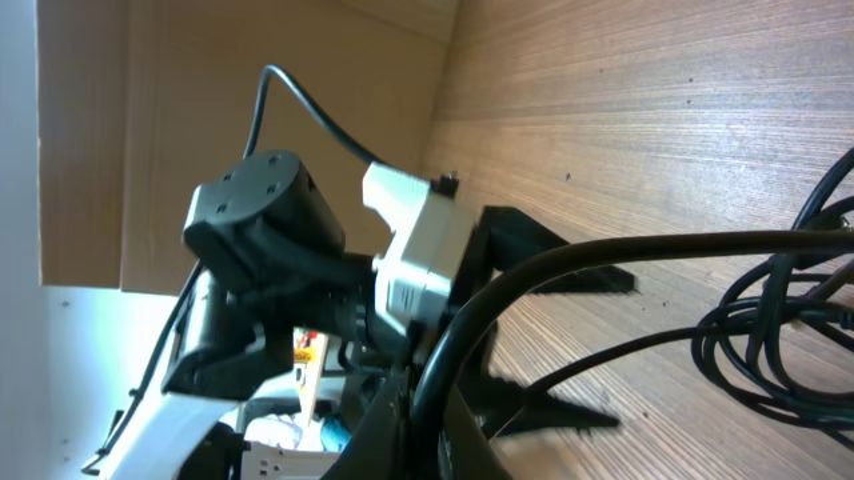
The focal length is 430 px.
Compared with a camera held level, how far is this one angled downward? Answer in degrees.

approx. 24 deg

